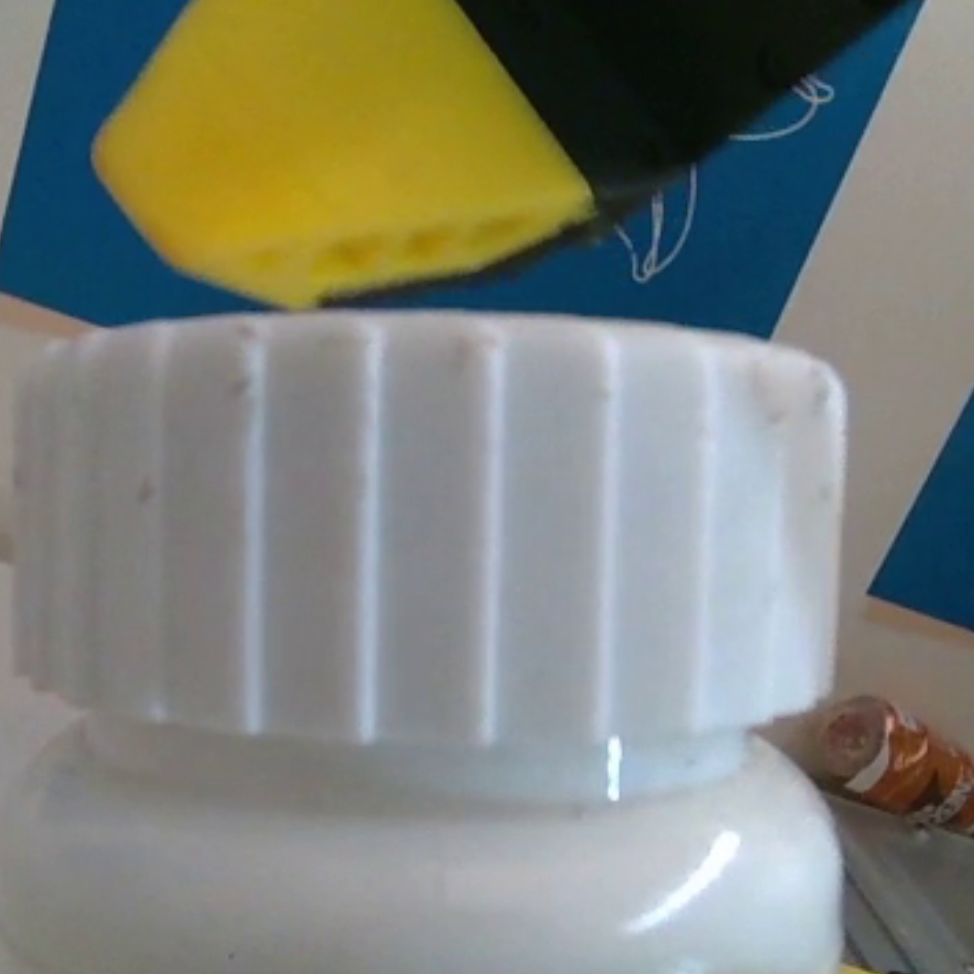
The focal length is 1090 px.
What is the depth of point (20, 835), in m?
0.065
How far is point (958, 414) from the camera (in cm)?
62.3
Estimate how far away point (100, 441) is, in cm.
6.1
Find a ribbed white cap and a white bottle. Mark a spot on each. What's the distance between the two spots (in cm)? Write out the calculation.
Ribbed white cap: at (331, 526), depth ~ 5.5 cm
White bottle: at (416, 903), depth ~ 5.5 cm
Gap in the image plane ~ 2.0 cm
Depth gap = 5.5 - 5.5 = 0.0 cm
Straight-line distance = sqrt(gap in the image plane**2 + depth gap**2) = sqrt(2.0**2 + 0.0**2) = 2.0 cm
